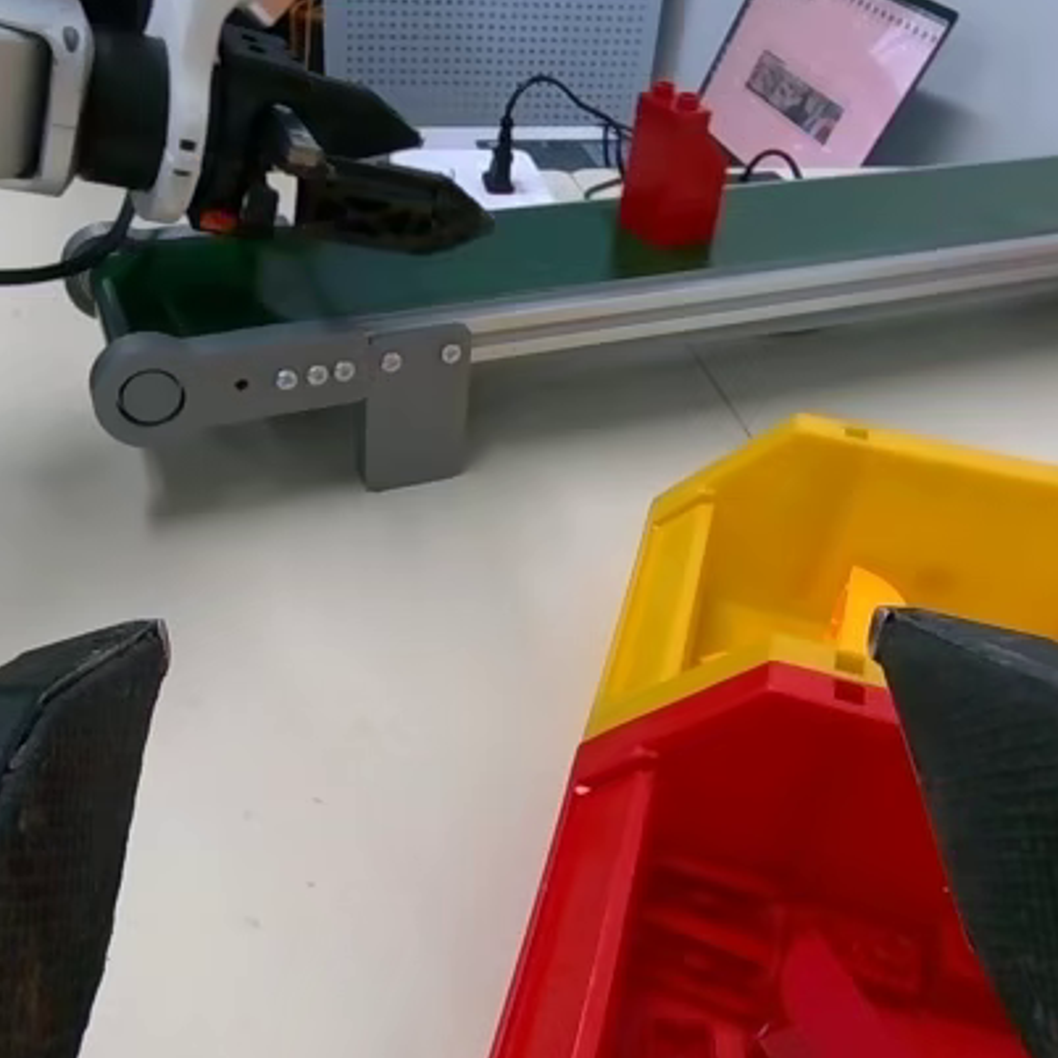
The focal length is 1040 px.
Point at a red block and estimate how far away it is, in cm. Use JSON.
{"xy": [675, 172], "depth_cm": 42.8}
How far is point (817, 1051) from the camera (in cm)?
20.8
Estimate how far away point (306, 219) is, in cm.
35.8
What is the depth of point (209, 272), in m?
0.396
